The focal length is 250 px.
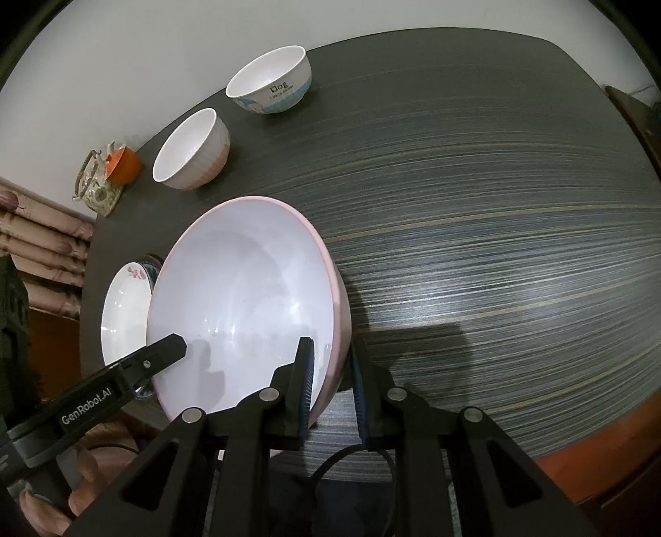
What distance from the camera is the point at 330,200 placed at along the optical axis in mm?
217

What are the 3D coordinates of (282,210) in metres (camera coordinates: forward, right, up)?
(0.132, -0.028, 0.039)

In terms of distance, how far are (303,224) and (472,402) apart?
0.168 metres

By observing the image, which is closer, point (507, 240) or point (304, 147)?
point (507, 240)

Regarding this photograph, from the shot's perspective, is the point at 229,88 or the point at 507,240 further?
the point at 229,88

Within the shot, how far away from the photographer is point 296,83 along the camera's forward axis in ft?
0.715

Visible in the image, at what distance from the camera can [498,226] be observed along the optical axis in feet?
0.549

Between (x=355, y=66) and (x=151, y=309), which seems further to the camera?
(x=355, y=66)

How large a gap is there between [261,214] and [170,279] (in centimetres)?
8.9

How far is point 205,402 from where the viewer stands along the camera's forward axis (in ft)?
0.502

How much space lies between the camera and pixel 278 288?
186 millimetres

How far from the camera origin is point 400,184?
0.654ft

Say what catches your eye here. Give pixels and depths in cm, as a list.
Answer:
- blue-banded small bowl (271, 85): 20.3 cm

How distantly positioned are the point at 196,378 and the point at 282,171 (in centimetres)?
21.2

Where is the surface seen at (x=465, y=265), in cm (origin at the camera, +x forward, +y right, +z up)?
(17.1, 10.0, 1.2)

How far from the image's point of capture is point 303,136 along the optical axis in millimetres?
244

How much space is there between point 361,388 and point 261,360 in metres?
0.122

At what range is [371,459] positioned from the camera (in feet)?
0.535
